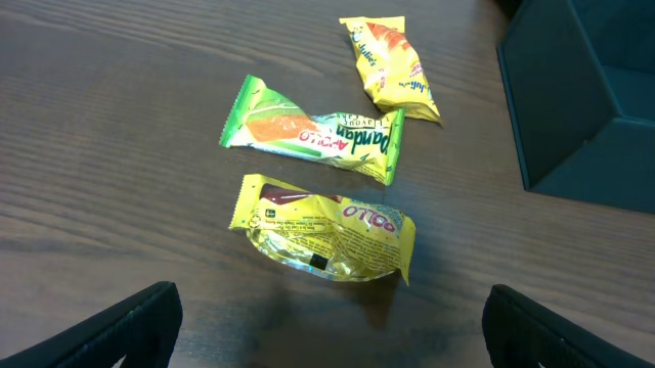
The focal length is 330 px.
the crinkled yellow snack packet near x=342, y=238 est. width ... 47 mm
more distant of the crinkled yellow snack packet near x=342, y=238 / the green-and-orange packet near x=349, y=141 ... The green-and-orange packet
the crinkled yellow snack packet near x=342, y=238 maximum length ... 103 mm
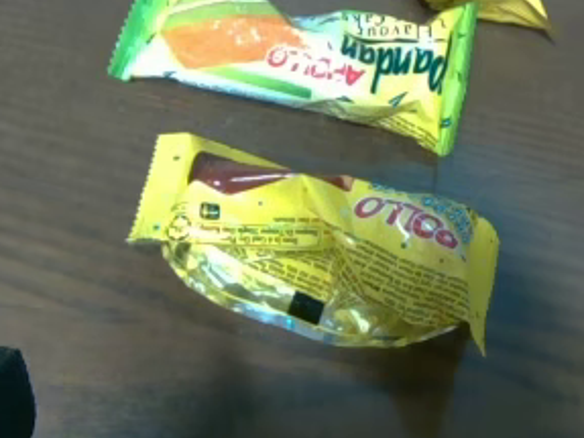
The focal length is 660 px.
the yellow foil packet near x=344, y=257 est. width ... 47 mm
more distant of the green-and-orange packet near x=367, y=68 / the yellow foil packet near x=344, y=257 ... The green-and-orange packet
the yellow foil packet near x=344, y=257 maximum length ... 103 mm
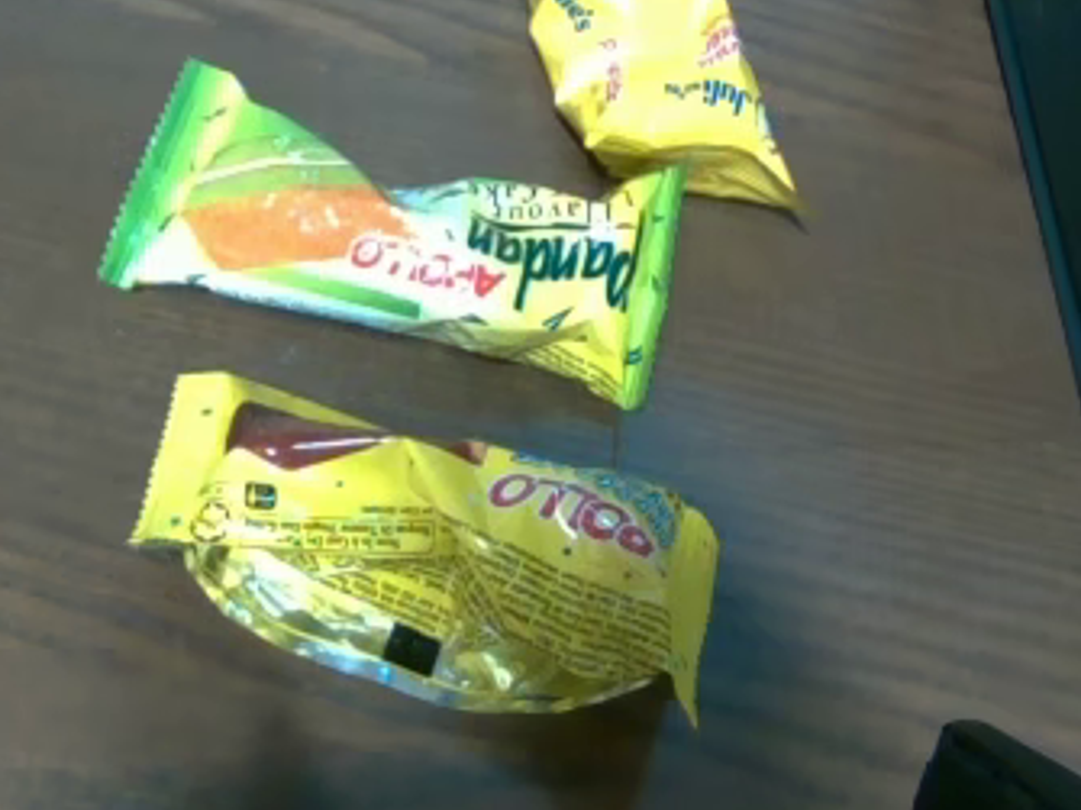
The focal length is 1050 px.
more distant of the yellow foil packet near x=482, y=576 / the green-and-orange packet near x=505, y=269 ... The green-and-orange packet
